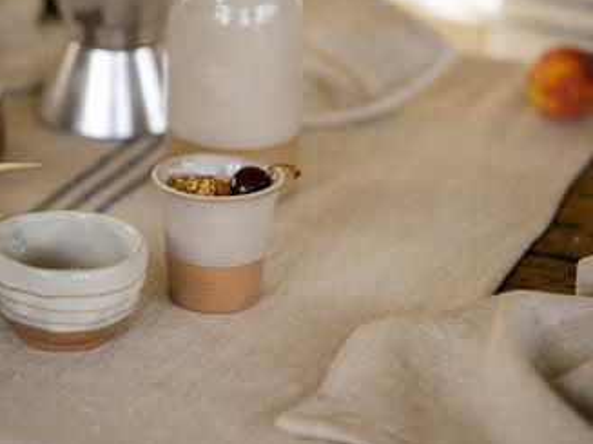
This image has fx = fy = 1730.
Based on the photo, the length of the ceramic cup with granola seen at column 216, row 227 is estimated at 10.3 cm.
The 3D distance between the ceramic cup with granola seen at column 216, row 227 and the white ceramic carafe seen at column 234, row 28 comes to 18.7 cm.
The estimated width of the ceramic cup with granola seen at column 216, row 227 is 6.8 cm.
Of the two, the white stoneware cup seen at column 60, row 274 and the stovetop moka pot, the one nearest the camera is the white stoneware cup.
